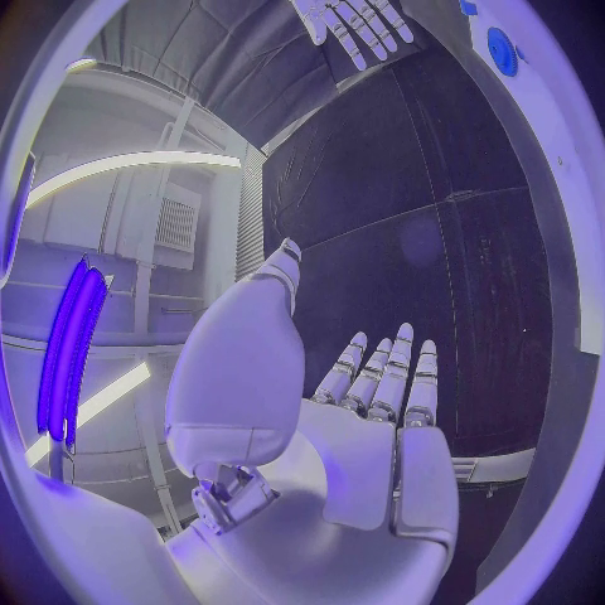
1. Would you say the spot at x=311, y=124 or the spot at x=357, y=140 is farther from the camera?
The spot at x=311, y=124.
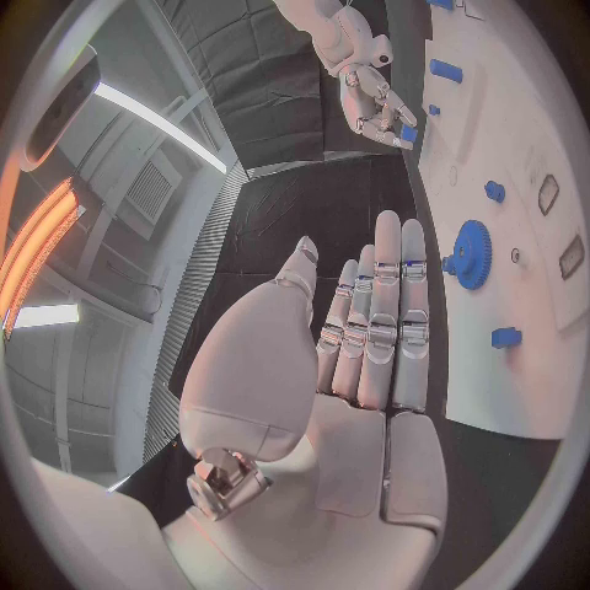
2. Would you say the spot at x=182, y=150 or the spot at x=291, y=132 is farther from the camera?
The spot at x=182, y=150.
